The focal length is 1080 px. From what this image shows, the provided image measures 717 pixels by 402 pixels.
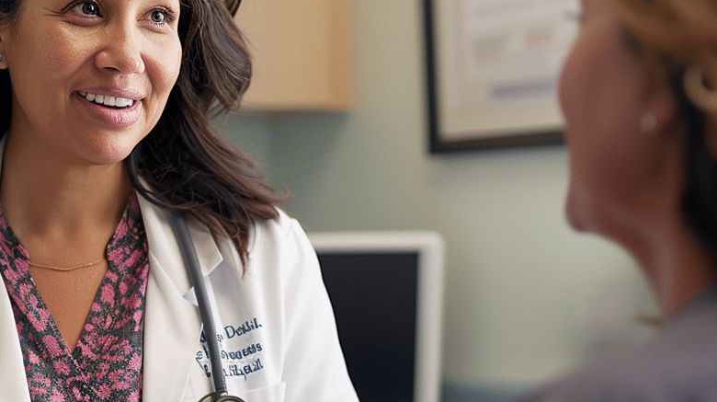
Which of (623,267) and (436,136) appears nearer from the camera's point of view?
(623,267)

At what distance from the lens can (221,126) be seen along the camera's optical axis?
1528 mm

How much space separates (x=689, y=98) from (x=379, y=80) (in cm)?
204

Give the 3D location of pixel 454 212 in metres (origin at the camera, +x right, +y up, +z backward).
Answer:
(0.20, -0.02, -2.37)

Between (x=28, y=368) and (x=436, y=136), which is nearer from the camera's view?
(x=28, y=368)

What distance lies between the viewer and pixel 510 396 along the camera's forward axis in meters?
2.13

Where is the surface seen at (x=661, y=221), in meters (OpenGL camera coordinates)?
(0.16, -0.01, -0.59)

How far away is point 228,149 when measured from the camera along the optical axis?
146cm

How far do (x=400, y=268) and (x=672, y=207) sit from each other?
1611 millimetres

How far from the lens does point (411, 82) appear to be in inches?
97.8

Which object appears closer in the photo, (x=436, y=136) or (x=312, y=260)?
(x=312, y=260)

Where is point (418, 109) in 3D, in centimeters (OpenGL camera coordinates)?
(13, 20, -246)

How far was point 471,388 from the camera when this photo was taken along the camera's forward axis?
7.26ft

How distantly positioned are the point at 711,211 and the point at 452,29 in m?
1.83

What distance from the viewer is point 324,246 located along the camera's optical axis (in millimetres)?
2232

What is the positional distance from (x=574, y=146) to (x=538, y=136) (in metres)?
1.55

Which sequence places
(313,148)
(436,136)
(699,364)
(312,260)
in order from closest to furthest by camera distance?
(699,364) → (312,260) → (436,136) → (313,148)

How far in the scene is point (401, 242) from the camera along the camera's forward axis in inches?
86.1

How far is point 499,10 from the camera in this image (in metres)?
2.24

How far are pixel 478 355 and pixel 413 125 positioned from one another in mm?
543

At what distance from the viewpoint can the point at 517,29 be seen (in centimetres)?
221

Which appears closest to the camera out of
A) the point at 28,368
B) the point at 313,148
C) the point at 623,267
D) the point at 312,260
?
the point at 28,368

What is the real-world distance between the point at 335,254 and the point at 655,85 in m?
1.70
